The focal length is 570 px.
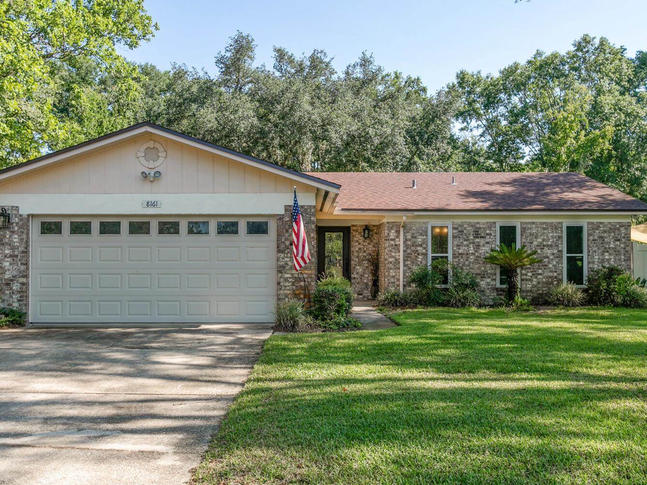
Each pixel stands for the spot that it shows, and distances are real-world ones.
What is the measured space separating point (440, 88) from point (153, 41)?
1535cm

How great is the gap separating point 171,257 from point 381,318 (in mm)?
4752

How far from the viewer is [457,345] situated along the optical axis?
882cm

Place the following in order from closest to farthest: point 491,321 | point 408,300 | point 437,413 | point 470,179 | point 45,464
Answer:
1. point 45,464
2. point 437,413
3. point 491,321
4. point 408,300
5. point 470,179

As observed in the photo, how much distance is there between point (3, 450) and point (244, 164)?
778cm

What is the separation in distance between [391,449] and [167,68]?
34.4 meters

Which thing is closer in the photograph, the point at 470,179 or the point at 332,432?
the point at 332,432

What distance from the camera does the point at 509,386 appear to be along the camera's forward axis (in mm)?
6146

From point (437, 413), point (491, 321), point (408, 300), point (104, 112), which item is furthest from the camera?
point (104, 112)

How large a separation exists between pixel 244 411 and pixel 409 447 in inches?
70.2

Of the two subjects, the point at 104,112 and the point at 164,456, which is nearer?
the point at 164,456

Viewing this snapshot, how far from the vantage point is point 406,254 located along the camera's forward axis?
627 inches

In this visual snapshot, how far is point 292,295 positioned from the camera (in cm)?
1156

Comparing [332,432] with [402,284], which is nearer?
[332,432]

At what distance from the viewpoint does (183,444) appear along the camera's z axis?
15.2 ft

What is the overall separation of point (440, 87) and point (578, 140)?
750 centimetres

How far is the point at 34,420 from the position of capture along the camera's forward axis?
17.3 feet

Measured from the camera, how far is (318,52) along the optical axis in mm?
29479

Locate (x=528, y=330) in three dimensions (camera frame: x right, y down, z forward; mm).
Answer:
(3704, 1581, 10450)

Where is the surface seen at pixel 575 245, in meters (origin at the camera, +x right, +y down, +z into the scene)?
(6.98, 0.07, 15.92)

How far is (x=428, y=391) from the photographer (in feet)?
19.7

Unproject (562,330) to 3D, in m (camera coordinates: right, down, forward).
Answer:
(4.35, 1.58, 10.49)

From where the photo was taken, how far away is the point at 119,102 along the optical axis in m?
28.5
